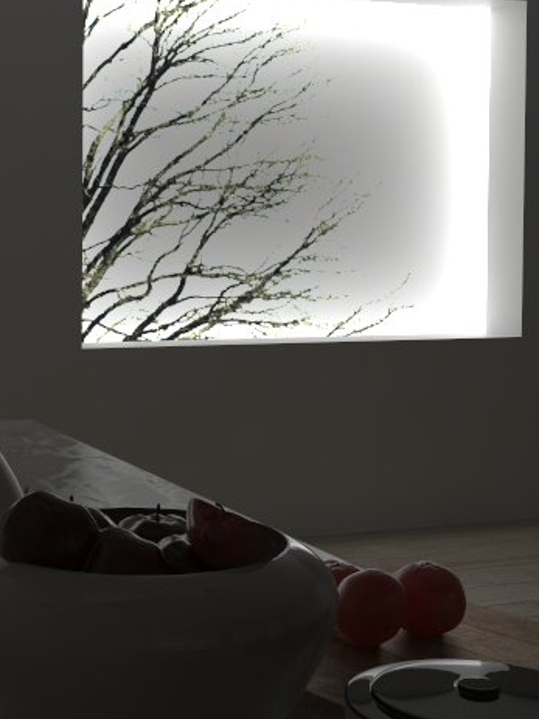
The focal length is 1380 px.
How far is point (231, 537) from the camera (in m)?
0.880
